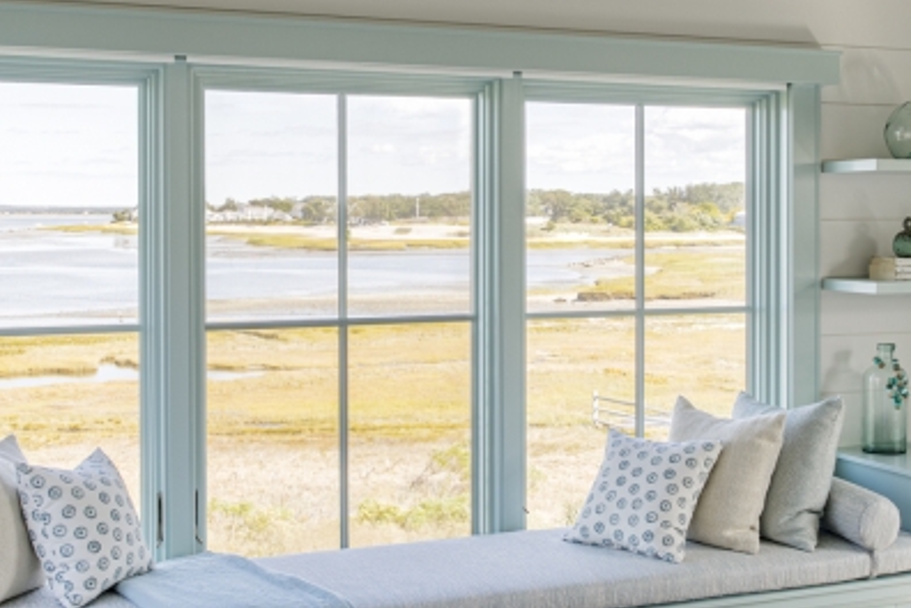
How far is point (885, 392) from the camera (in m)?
4.250
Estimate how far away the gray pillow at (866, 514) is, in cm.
383.2
